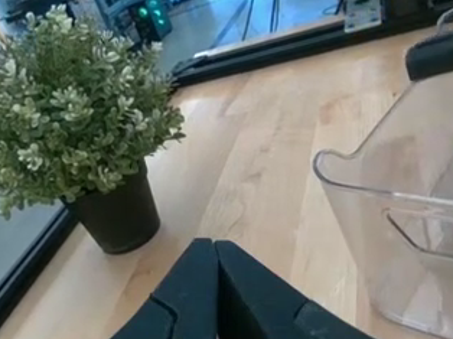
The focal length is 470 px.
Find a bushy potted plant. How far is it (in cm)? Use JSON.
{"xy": [64, 123], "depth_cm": 33.8}
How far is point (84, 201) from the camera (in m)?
0.404
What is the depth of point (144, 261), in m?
0.429
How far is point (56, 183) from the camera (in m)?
0.350
